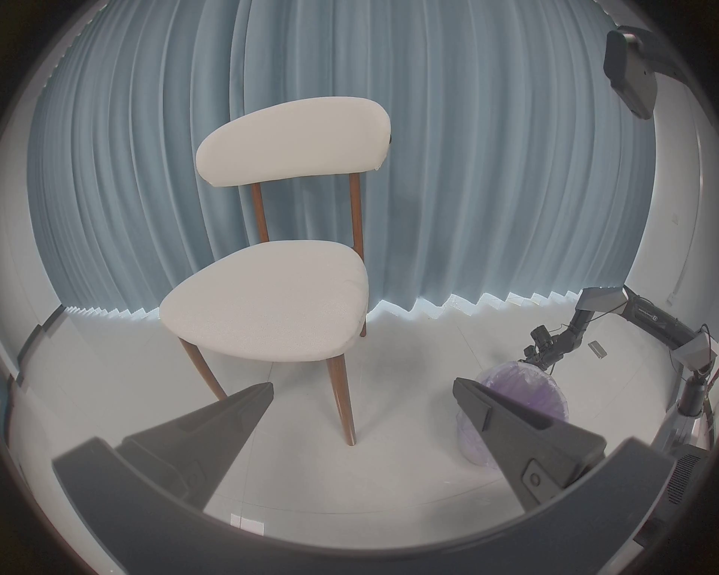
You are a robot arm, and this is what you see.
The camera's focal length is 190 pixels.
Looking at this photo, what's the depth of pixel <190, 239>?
Somewhere near 60.4 cm.
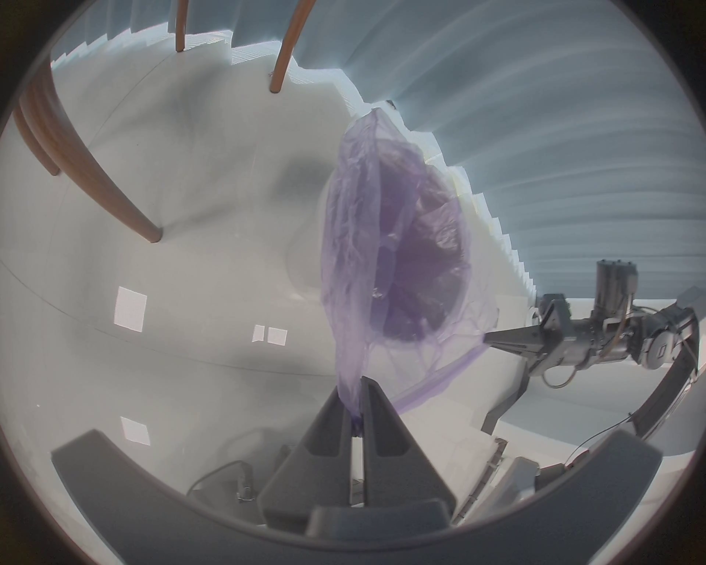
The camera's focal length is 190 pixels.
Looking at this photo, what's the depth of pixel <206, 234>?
Somewhere near 28.1 cm.
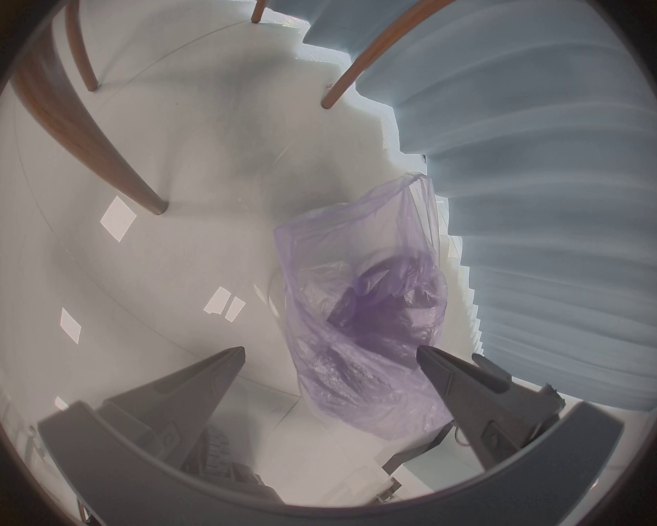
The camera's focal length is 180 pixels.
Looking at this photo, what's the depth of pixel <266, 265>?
Somewhere near 35.2 cm.
